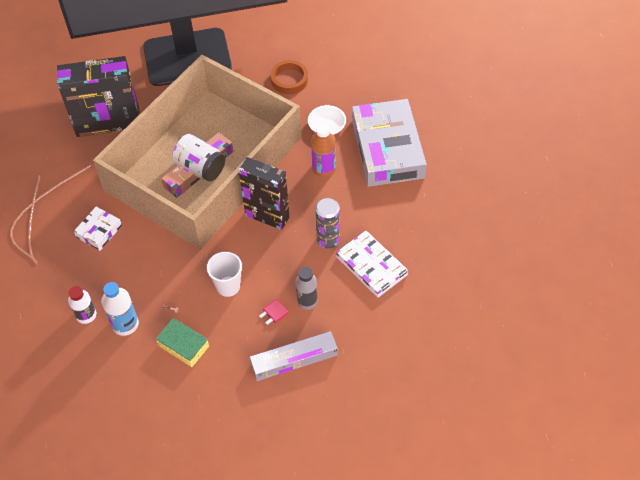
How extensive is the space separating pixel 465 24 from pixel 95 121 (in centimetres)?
101.6

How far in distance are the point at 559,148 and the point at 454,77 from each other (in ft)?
1.107

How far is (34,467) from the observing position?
1927mm

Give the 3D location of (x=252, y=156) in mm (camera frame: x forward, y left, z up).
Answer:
(2198, 155, 192)

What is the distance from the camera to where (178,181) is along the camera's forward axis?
2261 mm

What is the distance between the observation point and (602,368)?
2.021 metres

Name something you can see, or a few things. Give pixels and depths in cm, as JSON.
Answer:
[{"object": "box", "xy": [97, 228], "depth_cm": 220.8}]

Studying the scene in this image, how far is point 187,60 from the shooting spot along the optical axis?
99.08 inches

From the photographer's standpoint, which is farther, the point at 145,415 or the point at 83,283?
the point at 83,283

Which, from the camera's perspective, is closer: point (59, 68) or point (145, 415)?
point (145, 415)

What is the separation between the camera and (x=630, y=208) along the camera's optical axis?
7.360ft

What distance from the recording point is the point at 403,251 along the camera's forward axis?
2191mm

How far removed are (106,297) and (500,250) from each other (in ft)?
2.905

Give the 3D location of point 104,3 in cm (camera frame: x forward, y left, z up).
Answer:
(232.1, 52.3, 57.4)

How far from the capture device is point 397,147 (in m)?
2.285

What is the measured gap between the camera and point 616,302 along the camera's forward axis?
2107 mm

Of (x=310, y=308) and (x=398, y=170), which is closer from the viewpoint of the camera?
(x=310, y=308)

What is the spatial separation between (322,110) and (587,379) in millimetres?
922
